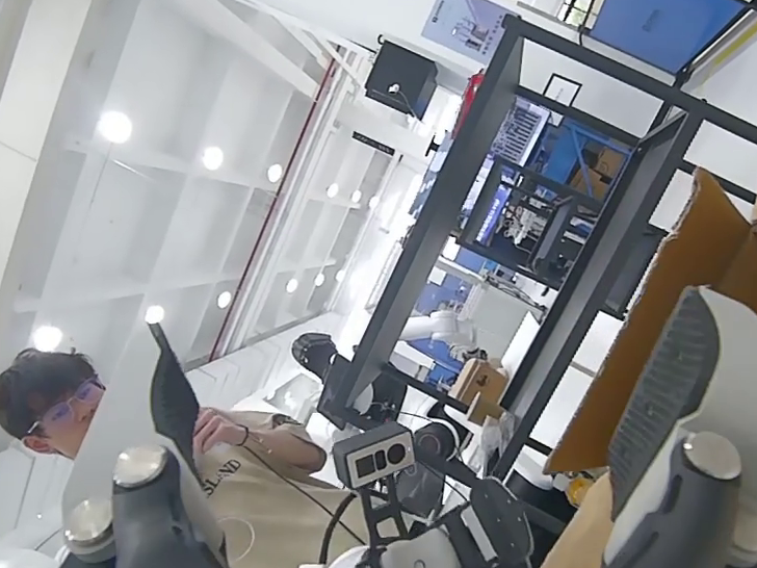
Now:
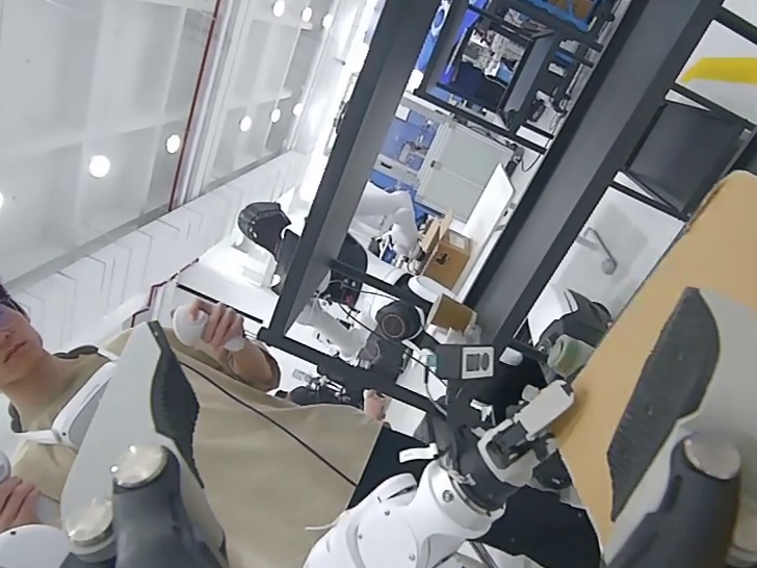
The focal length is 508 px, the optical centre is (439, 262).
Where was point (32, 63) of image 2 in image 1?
[117, 223]
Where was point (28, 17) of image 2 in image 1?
[123, 185]
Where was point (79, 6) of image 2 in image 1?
[166, 180]
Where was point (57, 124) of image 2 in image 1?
[125, 277]
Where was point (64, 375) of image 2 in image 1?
hidden
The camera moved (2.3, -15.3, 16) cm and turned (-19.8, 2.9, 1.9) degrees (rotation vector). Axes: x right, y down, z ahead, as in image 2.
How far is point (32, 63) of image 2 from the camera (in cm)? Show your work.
Match in image 1: (117, 223)
Lens distortion: too large to triangulate
Depth by eye ≈ 342.1 cm
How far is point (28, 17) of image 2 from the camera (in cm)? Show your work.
Match in image 1: (123, 185)
Lens distortion: too large to triangulate
Depth by eye ≈ 324.8 cm
